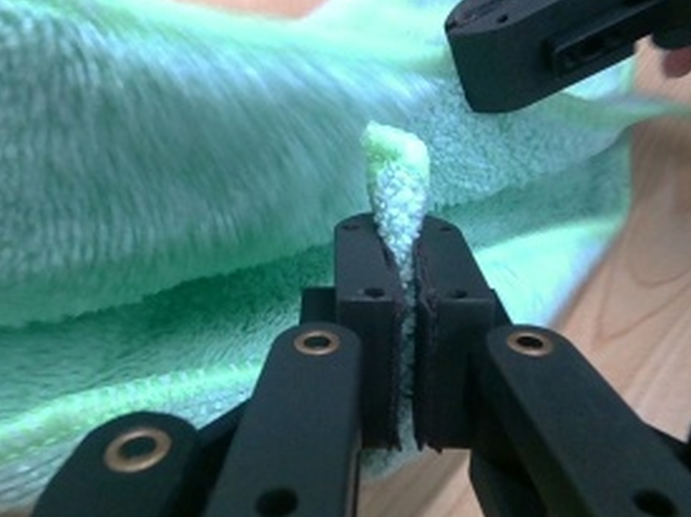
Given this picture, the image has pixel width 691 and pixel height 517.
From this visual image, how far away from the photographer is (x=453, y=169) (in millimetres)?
152

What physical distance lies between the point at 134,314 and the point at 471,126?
9.9cm

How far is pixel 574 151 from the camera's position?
17.6 centimetres

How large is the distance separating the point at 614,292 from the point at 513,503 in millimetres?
109

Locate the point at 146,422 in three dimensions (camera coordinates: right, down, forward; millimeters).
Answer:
(-22, 19, 62)

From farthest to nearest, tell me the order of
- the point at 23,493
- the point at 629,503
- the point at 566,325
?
the point at 566,325 > the point at 23,493 > the point at 629,503

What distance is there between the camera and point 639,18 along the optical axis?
0.115m

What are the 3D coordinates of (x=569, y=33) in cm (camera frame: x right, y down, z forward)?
(4.9, -5.0, 11.9)

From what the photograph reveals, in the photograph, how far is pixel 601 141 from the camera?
18.5 cm

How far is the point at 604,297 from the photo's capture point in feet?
0.516

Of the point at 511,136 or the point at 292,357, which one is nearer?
the point at 292,357

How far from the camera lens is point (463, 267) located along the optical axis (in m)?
0.087

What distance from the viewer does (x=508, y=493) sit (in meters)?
0.071

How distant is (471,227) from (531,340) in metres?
0.089

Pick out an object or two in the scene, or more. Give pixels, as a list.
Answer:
- green cloth (74, 181)

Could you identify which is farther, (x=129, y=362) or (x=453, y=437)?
(x=129, y=362)

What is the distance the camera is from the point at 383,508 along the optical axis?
0.116 metres

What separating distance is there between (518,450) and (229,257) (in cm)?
8.4
